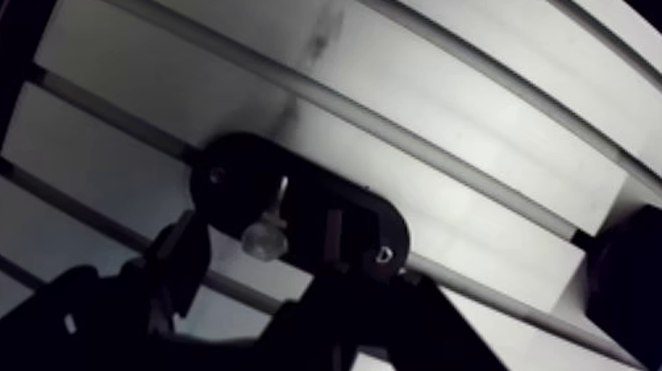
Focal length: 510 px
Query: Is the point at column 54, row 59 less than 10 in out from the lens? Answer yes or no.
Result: Yes.
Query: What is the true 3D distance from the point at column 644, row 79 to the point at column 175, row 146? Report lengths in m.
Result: 0.243 m.
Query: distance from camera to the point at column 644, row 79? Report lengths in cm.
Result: 23.0 cm.
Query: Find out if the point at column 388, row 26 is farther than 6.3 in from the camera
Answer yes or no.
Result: Yes.
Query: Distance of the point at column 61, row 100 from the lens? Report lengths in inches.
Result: 8.3 in.
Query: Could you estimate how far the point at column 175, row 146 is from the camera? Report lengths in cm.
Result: 22.5 cm.
